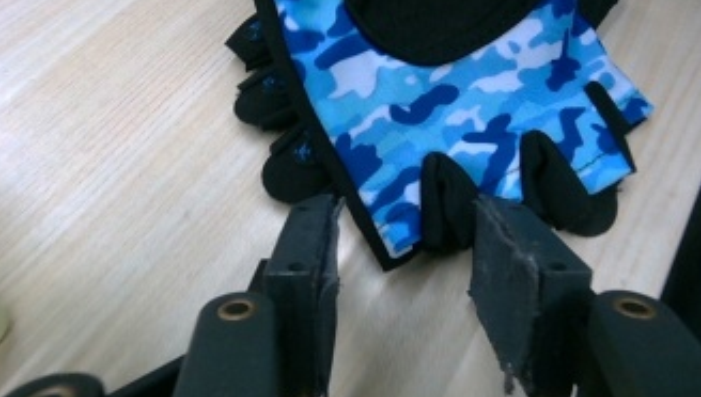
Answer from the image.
Tell me the distance from the camera to pixel <1, 321>. A rough figure will do.
=> approximately 111 millimetres
Tell me the distance from the camera to the glove @ <452, 80>. A rough figure will do.
=> approximately 124 millimetres
Tell me the distance from the camera to pixel <75, 308>. A rough figure will do.
=> approximately 116 millimetres
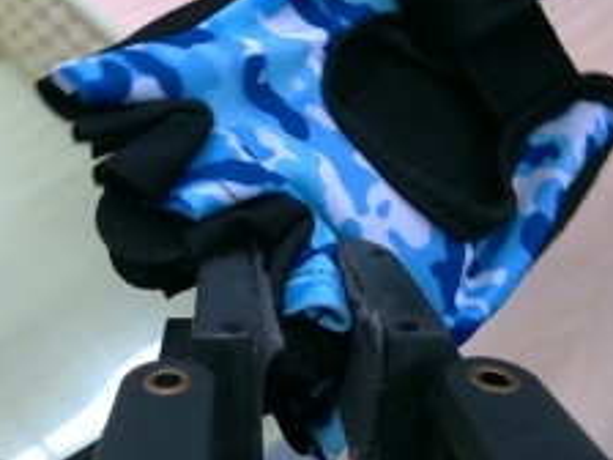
Tell me the distance from the camera to the glove @ <310, 149>. A rough figure will do.
=> approximately 119 millimetres
Tell me the distance from the camera to pixel <545, 275>. A rough figure will do.
=> approximately 335 millimetres
Tell me the distance from the camera to pixel <102, 116>. A rough figure will do.
=> approximately 91 millimetres
